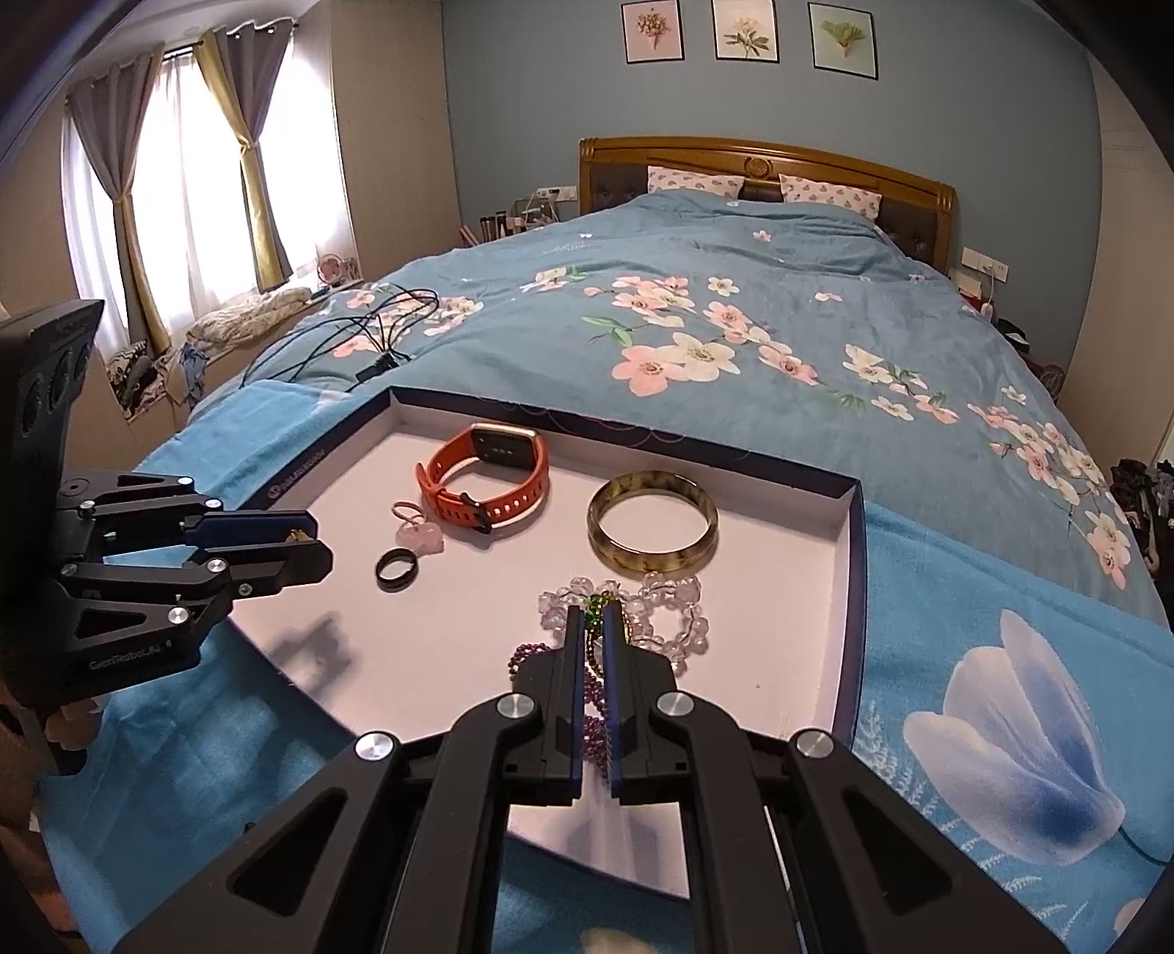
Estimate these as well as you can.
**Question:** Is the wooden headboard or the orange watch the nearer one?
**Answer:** Should be the orange watch.

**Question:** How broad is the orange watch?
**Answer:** Around 6.7 centimeters across.

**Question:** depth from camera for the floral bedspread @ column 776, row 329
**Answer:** Roughly 63.6 centimeters from the viewpoint.

